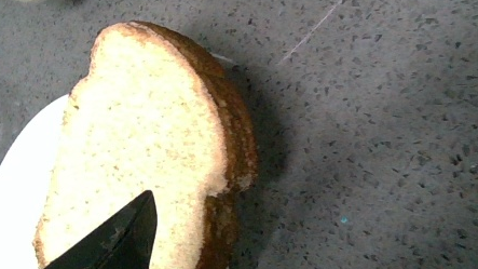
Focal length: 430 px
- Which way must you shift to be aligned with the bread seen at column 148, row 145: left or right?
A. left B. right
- A.
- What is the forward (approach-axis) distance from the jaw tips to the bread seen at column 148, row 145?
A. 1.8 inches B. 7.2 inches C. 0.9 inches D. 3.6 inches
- A.
